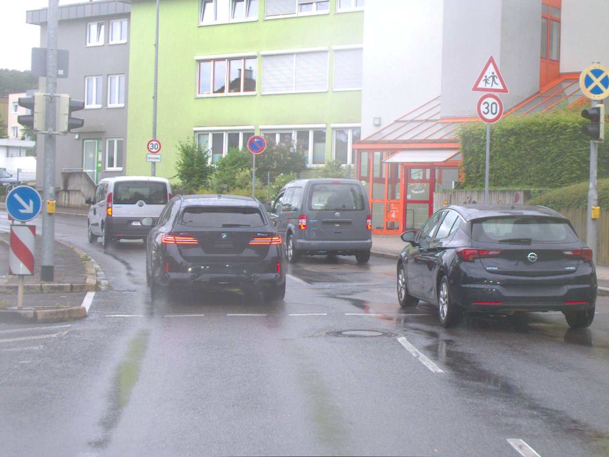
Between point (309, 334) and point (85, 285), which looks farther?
point (85, 285)

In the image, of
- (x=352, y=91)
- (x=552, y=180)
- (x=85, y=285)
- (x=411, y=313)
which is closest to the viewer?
(x=411, y=313)

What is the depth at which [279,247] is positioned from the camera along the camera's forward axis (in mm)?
17400

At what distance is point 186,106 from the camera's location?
60.4m

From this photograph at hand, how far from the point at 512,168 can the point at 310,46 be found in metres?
24.2

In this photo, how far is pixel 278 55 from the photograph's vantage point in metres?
56.7

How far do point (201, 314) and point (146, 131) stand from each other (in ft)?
150

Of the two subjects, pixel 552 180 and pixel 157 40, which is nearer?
pixel 552 180

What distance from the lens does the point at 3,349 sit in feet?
41.7

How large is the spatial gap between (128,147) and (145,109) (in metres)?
5.22

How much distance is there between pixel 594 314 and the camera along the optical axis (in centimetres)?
1453

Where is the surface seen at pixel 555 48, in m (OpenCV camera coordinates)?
(8.68, -6.17, 45.02)

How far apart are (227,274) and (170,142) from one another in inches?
1427

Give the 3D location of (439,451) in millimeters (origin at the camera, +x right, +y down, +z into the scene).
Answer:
(827, 1351, 7977)

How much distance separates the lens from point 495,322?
14281mm

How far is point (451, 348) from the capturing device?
46.9 ft

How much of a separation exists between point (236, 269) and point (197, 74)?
43595 mm

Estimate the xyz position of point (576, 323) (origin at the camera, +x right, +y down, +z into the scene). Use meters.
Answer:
(2.99, 1.04, 14.31)

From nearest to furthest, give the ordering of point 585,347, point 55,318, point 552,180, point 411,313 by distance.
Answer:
point 585,347
point 55,318
point 411,313
point 552,180

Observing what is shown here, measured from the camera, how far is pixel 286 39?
2226 inches

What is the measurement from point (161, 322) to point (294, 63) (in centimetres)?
4142

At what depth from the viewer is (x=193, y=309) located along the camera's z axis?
56.0 feet
